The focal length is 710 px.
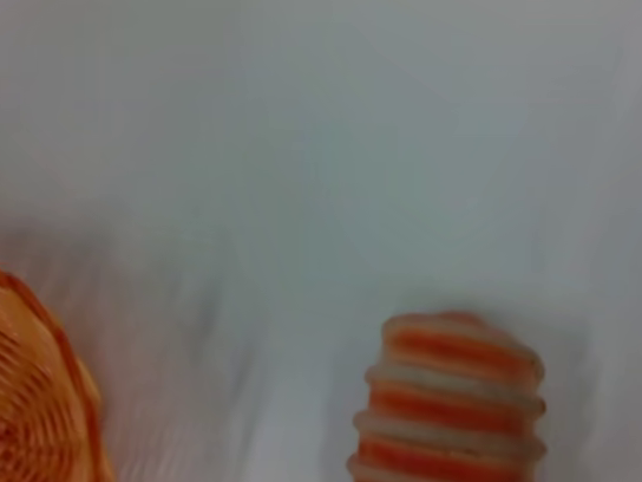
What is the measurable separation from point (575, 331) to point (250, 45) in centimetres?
17.8

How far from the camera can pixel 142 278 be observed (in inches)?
11.63

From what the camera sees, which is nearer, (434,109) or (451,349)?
(451,349)

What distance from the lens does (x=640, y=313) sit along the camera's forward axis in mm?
254

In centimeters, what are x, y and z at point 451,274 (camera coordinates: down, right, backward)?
(1.3, 4.9, -27.0)

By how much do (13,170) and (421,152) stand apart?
0.595 ft

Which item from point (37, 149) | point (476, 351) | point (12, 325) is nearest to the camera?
point (476, 351)

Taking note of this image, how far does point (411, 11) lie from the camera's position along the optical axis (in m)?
0.303

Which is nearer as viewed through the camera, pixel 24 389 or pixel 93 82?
pixel 24 389

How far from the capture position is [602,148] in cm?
27.2

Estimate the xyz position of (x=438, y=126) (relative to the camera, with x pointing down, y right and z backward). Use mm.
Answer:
(-45, 47, -287)

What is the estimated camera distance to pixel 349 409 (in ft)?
0.868

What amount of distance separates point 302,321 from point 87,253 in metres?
0.099

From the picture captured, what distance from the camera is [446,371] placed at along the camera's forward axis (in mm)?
230

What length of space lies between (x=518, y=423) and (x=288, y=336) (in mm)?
92

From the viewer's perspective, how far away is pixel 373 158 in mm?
289

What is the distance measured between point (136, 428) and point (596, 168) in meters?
0.202

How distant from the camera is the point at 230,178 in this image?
29.9cm

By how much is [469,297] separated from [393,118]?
7.9 cm

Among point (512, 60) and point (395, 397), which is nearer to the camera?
point (395, 397)

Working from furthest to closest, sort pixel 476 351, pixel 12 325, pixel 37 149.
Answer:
pixel 37 149 > pixel 12 325 > pixel 476 351

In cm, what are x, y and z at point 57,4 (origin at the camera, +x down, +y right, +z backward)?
(-11.2, -12.4, -34.1)

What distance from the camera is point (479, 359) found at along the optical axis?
22.9 centimetres
